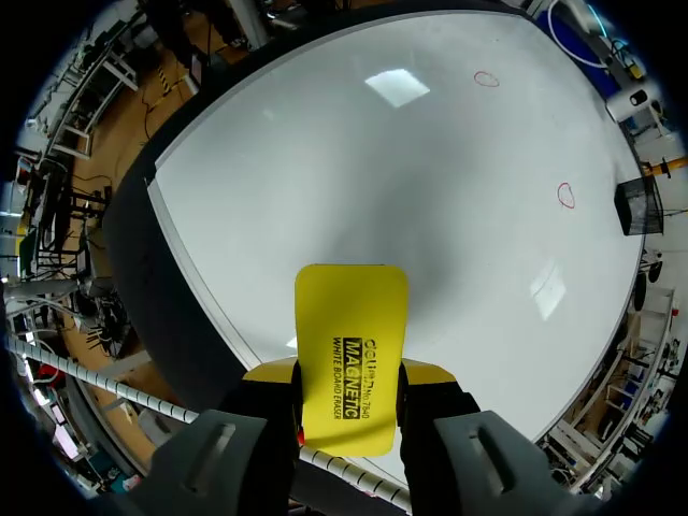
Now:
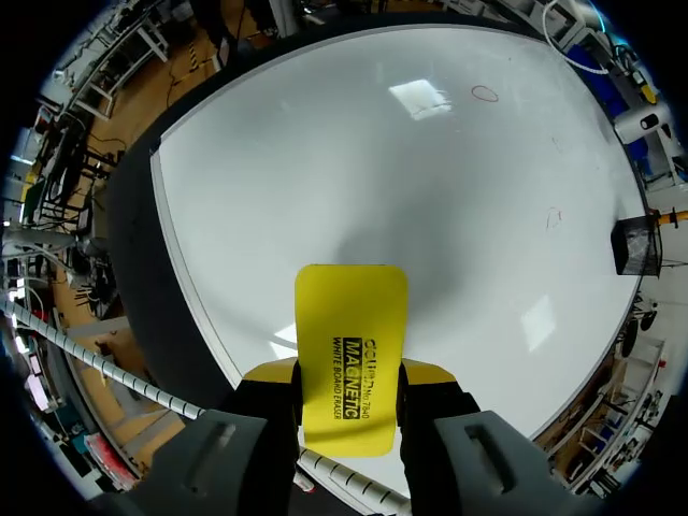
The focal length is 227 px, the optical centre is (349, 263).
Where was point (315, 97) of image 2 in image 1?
[309, 101]
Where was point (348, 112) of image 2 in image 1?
[345, 113]
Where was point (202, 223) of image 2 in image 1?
[215, 241]
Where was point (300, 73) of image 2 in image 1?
[289, 79]
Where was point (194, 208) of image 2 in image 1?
[203, 227]
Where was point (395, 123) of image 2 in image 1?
[392, 119]
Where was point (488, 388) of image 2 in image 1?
[509, 358]
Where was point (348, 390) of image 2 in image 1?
moved
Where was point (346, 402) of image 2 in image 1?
moved
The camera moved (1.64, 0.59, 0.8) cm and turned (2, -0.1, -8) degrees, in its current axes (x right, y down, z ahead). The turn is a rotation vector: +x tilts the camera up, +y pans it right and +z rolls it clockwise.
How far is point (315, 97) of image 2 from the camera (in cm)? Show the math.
Same point in image 1: (309, 101)
Lens distortion: too large to triangulate
Depth ≈ 17.2 cm
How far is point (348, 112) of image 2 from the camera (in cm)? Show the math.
Same point in image 1: (345, 113)
Lens distortion: too large to triangulate
Depth ≈ 17.1 cm
